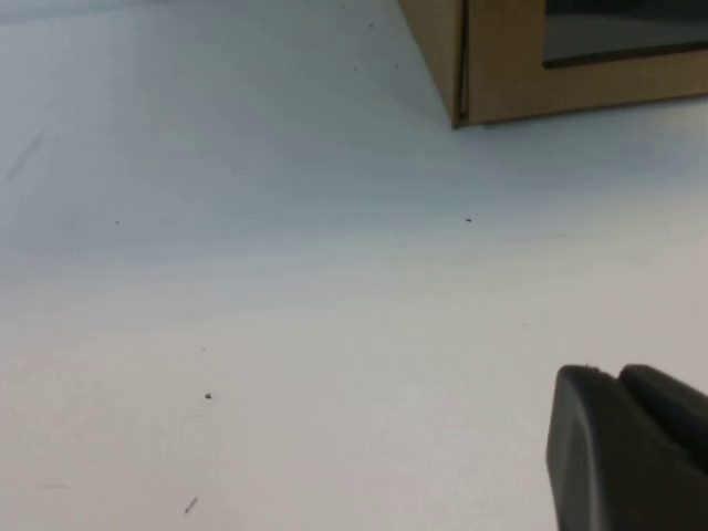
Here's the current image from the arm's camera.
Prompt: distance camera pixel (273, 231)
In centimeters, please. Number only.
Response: 37.3

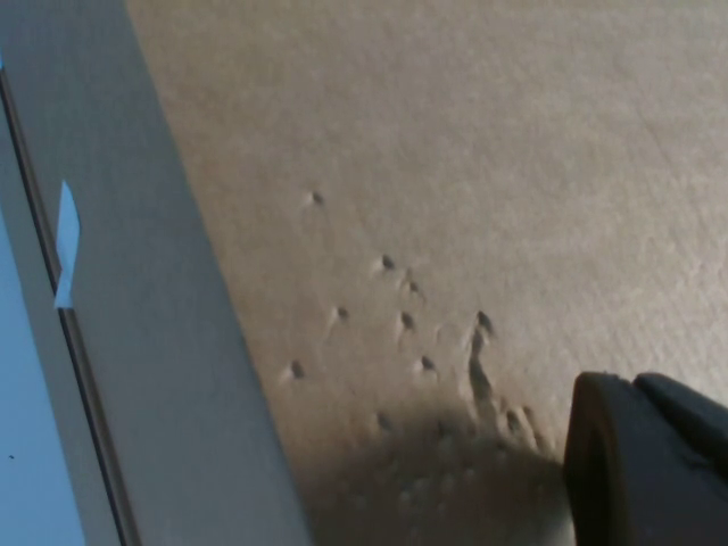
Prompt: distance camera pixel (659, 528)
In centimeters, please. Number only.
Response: 7.0

